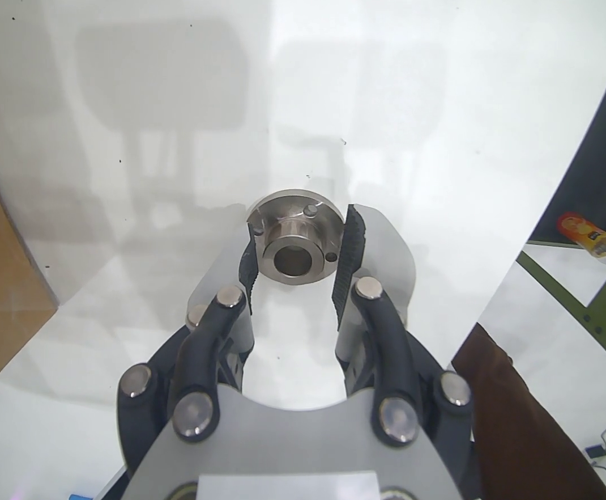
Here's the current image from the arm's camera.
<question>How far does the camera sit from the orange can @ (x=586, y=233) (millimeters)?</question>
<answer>604 millimeters.</answer>
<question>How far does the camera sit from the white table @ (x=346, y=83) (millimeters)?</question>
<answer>106 millimeters.</answer>
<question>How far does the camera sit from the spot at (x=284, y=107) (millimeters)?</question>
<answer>113 millimeters.</answer>
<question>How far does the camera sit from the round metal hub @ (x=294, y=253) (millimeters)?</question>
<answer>126 millimeters.</answer>
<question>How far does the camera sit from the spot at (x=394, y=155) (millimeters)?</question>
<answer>122 millimeters.</answer>
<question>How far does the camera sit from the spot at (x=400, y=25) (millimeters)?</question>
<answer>94 millimeters.</answer>
